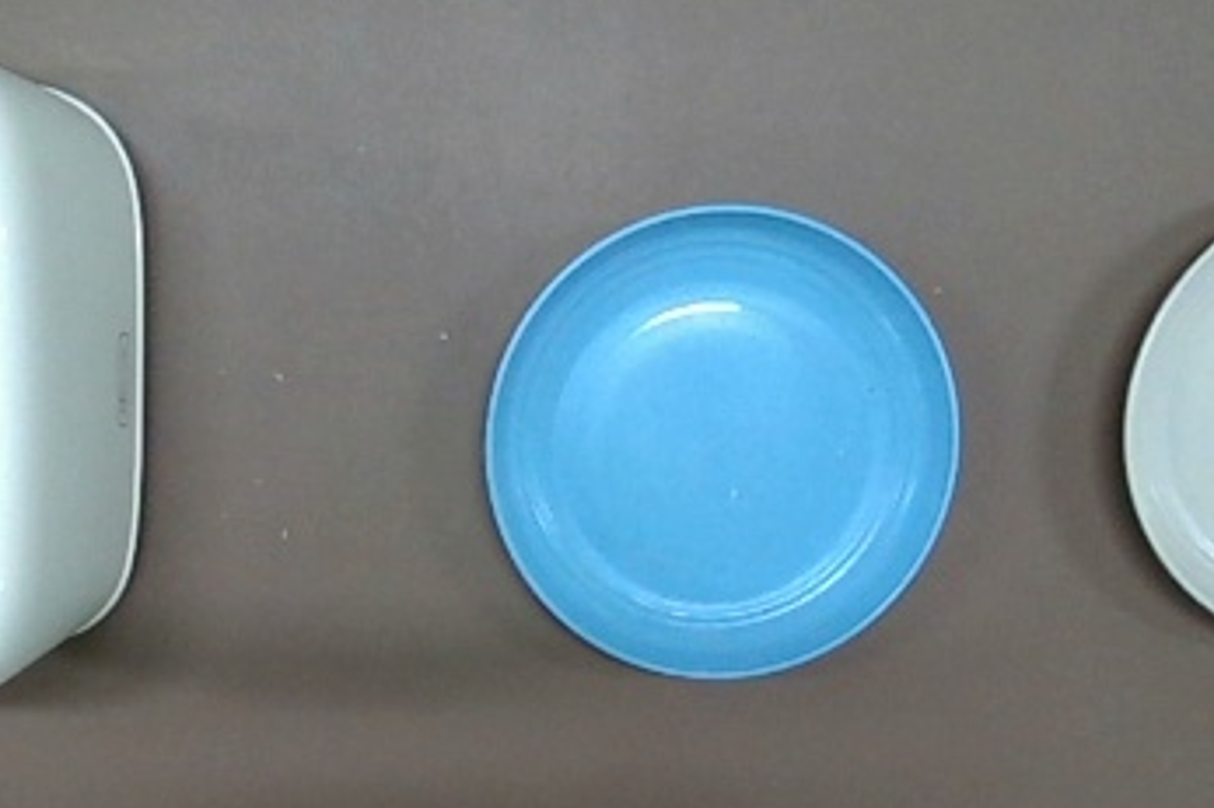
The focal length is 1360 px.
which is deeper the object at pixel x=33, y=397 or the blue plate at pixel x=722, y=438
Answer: the blue plate
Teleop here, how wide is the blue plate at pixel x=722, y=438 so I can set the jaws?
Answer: about 0.200 m
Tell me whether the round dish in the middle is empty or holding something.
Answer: It is empty, apart from perhaps a tiny speck.
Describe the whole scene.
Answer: A round blue plate sits on a plain brownish-grey surface with a few small specks on it. A pale, rounded-cornered object is cut off at the left edge, and part of a pale round dish shows at the right edge.
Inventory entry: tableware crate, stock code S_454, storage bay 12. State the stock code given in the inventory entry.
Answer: S_454
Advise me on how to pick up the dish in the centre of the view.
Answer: Grip it by its raised rim and keep it level as you lift.
